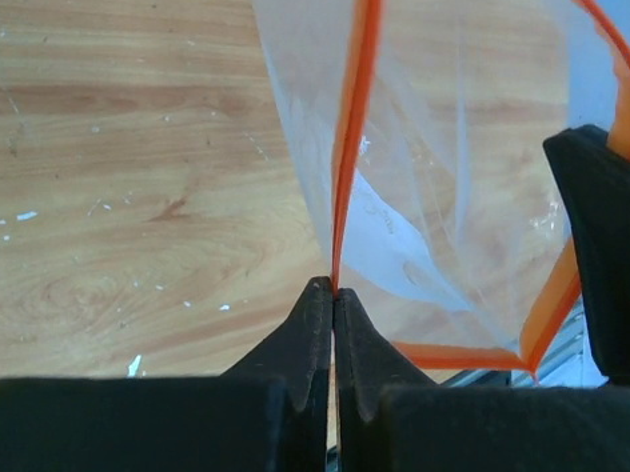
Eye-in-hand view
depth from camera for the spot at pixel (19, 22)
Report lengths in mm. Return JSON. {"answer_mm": 242}
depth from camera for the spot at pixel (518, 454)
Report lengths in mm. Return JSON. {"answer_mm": 32}
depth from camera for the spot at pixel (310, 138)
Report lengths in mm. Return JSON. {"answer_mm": 358}
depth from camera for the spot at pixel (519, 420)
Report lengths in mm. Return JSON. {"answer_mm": 33}
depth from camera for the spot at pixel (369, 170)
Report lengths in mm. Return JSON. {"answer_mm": 400}
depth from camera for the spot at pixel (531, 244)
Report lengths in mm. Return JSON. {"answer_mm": 585}
